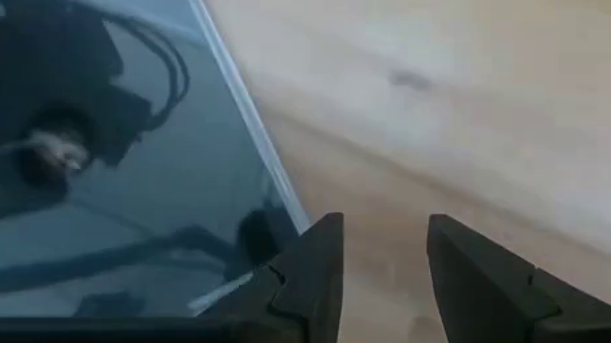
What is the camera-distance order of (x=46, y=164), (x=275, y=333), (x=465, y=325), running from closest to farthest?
(x=275, y=333), (x=465, y=325), (x=46, y=164)

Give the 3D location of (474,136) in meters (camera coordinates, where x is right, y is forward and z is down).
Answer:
(0.048, 0.118, -0.010)

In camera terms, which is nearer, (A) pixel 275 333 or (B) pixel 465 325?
(A) pixel 275 333

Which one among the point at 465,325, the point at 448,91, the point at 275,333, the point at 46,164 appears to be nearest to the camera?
the point at 275,333

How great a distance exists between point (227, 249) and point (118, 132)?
52mm

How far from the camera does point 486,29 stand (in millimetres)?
119

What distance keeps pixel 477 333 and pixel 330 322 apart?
0.03m

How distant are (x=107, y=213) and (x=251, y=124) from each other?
0.179 ft

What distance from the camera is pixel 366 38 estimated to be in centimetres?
12.7

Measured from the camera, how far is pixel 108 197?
0.468 ft

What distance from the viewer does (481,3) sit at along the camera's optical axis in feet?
0.39

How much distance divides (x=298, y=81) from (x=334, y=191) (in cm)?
3.6

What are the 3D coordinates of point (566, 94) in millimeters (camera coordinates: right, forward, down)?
(73, 113, -22)

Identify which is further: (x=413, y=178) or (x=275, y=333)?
(x=413, y=178)

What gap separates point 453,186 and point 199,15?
0.10 m

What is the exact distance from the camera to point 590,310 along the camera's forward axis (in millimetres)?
57

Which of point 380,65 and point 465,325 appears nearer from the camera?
point 465,325

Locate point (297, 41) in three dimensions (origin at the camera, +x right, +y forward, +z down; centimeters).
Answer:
(-0.2, 13.2, -4.0)

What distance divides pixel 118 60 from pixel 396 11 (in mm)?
91

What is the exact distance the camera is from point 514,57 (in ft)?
0.38

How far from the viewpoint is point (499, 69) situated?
11.7cm

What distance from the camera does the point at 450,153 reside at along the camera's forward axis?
120mm

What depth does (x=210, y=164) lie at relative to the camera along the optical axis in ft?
0.44
